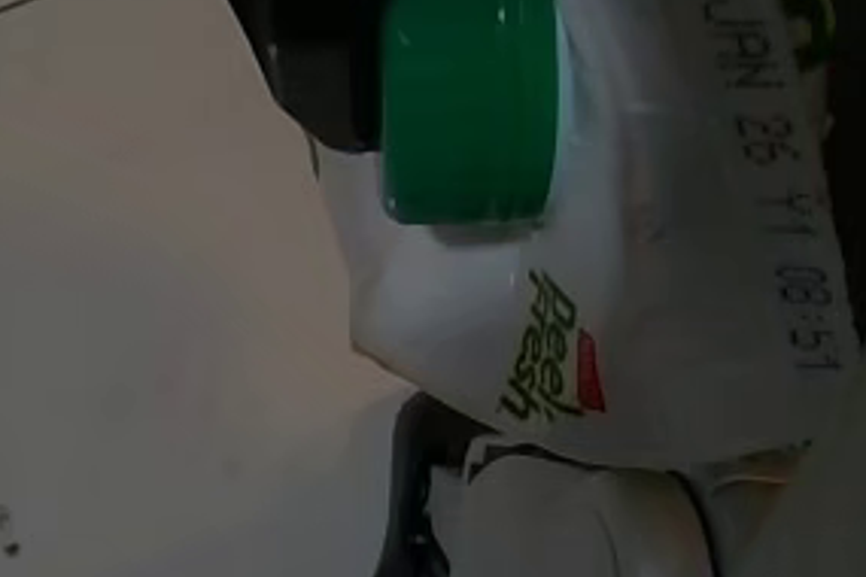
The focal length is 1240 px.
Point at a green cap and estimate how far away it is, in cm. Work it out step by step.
Pixel: (475, 47)
Endpoints: (381, 68), (557, 68)
Size in pixels = 557 - 381 = 176 px
Physical size ~ 1.2 cm
Depth = focal length * physical size / size in pixels = 1240 * 1.2 / 176 = 8.5 cm
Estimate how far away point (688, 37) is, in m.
0.075
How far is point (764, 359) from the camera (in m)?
0.089
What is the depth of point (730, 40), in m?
0.075
